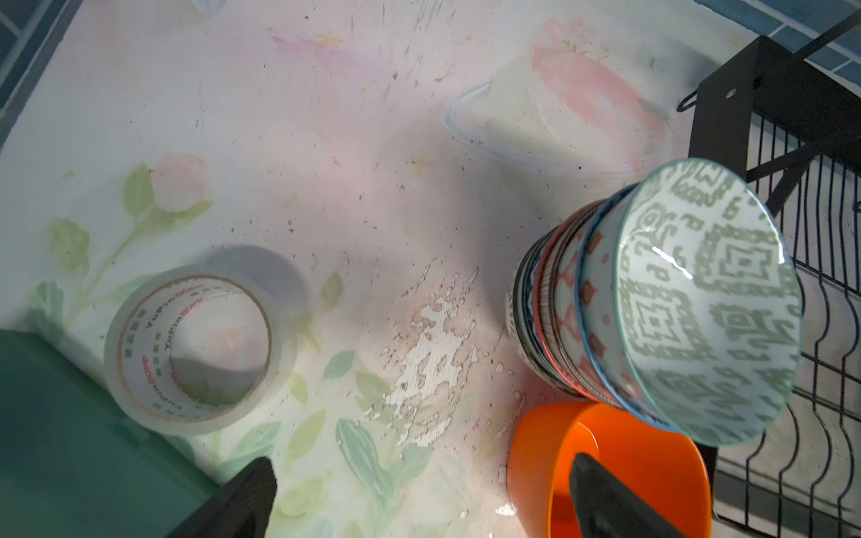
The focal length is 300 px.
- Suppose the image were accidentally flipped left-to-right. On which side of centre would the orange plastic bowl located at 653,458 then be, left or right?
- left
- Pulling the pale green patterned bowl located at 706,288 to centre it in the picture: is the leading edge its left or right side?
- left
